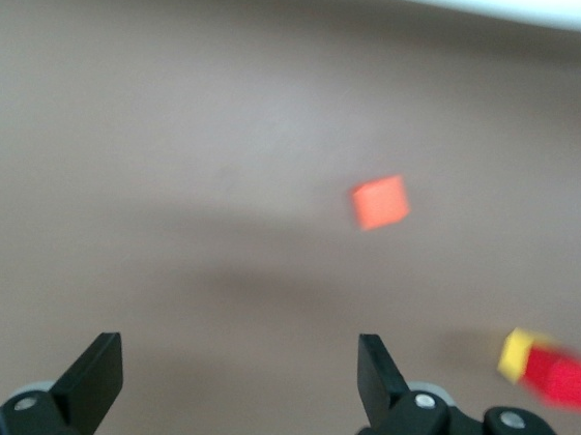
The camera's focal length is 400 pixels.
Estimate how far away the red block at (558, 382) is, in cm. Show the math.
Real size ≈ 6.5 cm
Endpoints: (552, 406), (568, 352)
Size in pixels = √((568 − 552)² + (406 − 352)²) = 56 px
Depth = focal length × real size ÷ size in pixels = 400 × 6.5 ÷ 56 = 46.4 cm
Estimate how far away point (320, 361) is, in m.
0.541
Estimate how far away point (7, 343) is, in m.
0.550
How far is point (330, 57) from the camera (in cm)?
51.6
